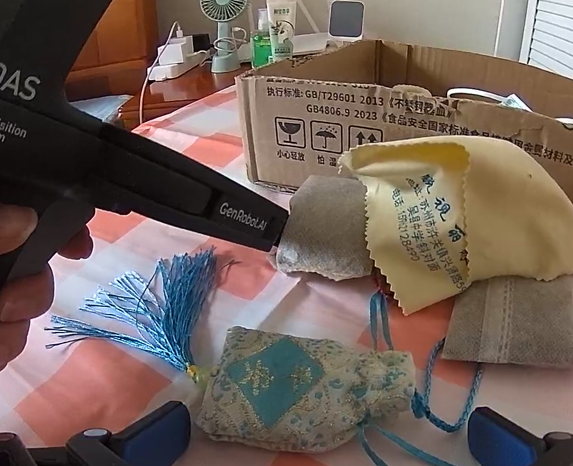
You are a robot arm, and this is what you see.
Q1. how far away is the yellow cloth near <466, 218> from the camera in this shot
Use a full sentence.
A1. The image puts the yellow cloth near <466, 218> at a depth of 17.3 cm.

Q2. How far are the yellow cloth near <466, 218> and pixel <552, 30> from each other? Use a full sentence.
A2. The distance separating the yellow cloth near <466, 218> and pixel <552, 30> is roughly 84.3 cm.

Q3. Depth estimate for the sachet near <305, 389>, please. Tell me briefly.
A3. The sachet near <305, 389> sits 13.5 cm from the camera.

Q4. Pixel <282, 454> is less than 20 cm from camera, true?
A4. yes

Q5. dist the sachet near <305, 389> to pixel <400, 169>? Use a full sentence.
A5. The distance from the sachet near <305, 389> to pixel <400, 169> is 10.6 cm.

